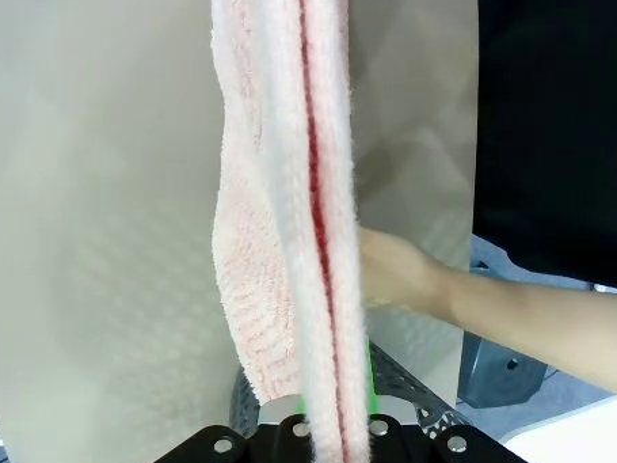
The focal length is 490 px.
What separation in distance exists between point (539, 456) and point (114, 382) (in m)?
0.665

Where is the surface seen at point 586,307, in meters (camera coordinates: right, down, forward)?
(0.232, 0.063, 0.362)

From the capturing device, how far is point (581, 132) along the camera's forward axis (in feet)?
1.335

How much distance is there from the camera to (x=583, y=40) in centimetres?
39.1

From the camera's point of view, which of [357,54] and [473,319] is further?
[357,54]

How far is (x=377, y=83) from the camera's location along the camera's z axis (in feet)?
1.618

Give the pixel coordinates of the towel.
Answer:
(297, 208)

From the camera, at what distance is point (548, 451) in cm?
70.1

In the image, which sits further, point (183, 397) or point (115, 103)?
point (183, 397)

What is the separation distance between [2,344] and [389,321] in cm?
45.3

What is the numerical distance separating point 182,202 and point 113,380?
219 mm

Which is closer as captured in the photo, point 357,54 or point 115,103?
point 115,103

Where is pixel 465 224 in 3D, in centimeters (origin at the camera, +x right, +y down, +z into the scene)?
(18.4, -0.8, 55.6)

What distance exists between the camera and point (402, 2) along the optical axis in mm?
478

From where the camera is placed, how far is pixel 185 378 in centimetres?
52.5

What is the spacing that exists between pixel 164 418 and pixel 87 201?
265 millimetres

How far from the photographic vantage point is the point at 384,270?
0.423 m

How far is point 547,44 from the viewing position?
43.8 cm
